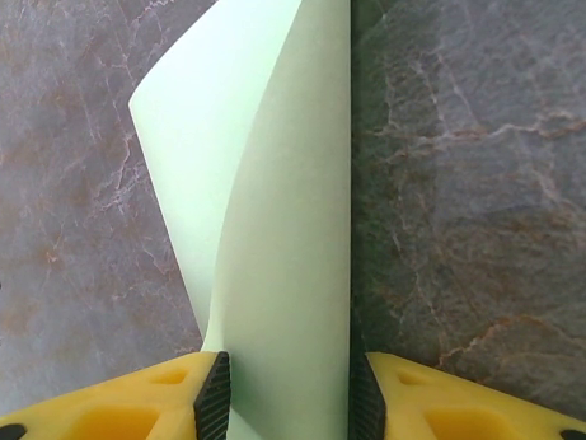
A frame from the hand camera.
the point at column 80, row 84 observed depth: 16.4 cm
the point at column 170, row 191 observed depth: 13.2 cm
the point at column 343, row 176 observed depth: 8.4 cm
the point at column 182, row 313 observed depth: 14.6 cm
the point at column 79, row 66 observed depth: 16.2 cm
the point at column 183, row 328 observed depth: 14.7 cm
estimated depth of the point at column 210, row 224: 12.2 cm
true distance the point at column 183, row 328 to the point at column 182, row 313: 0.5 cm
